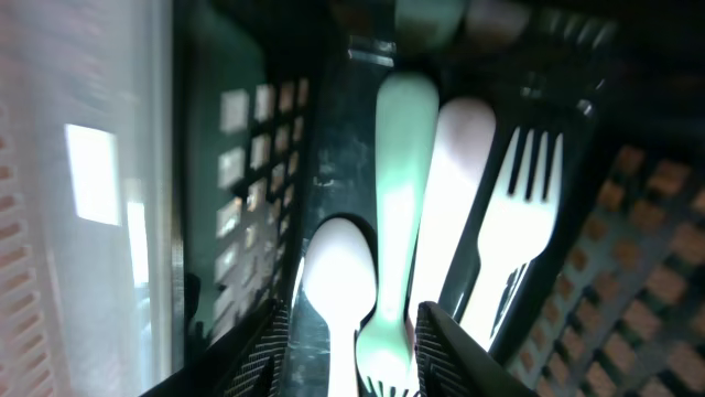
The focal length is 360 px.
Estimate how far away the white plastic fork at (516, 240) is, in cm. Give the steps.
Real span ≈ 2.5 cm
Endpoints: (481, 228), (543, 249)
Span in the image = √((543 - 481)² + (249 - 228)²) = 65 px
Depth = focal length · real span / span in the image = 360 · 2.5 / 65 = 13.8 cm
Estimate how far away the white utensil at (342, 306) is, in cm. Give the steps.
Real span ≈ 2.7 cm
Endpoints: (315, 309), (373, 304)
Span in the image = √((373 - 315)² + (309 - 304)²) = 58 px
Depth = focal length · real span / span in the image = 360 · 2.7 / 58 = 16.8 cm
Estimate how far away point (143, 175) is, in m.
0.157
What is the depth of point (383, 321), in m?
0.159
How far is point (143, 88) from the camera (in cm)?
14.2
